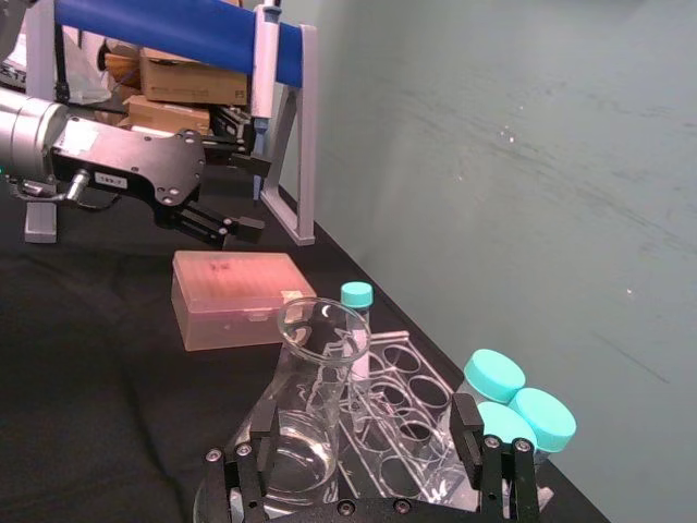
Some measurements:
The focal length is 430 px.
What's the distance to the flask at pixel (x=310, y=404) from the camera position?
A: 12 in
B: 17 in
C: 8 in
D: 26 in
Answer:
C: 8 in
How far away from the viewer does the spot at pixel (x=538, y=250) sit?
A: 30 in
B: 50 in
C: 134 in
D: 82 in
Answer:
A: 30 in
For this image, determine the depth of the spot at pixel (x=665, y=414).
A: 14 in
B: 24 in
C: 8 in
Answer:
B: 24 in
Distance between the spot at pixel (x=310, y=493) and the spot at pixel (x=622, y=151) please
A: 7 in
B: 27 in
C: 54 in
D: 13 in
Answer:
B: 27 in
